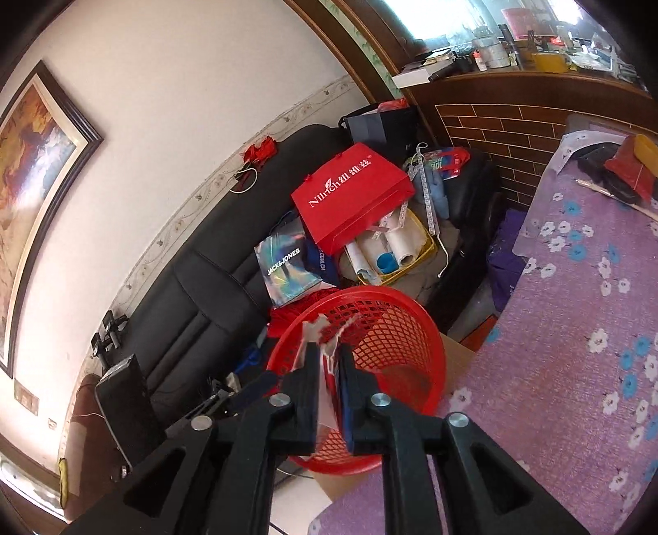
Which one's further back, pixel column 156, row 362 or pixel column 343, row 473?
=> Pixel column 156, row 362
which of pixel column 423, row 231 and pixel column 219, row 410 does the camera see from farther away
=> Pixel column 423, row 231
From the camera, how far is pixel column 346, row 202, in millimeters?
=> 748 millimetres
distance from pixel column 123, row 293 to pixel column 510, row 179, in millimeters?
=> 1852 millimetres
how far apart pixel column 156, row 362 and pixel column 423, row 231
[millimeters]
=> 1238 millimetres
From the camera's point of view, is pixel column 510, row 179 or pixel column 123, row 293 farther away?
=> Pixel column 123, row 293
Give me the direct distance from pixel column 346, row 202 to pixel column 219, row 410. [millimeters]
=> 680 millimetres
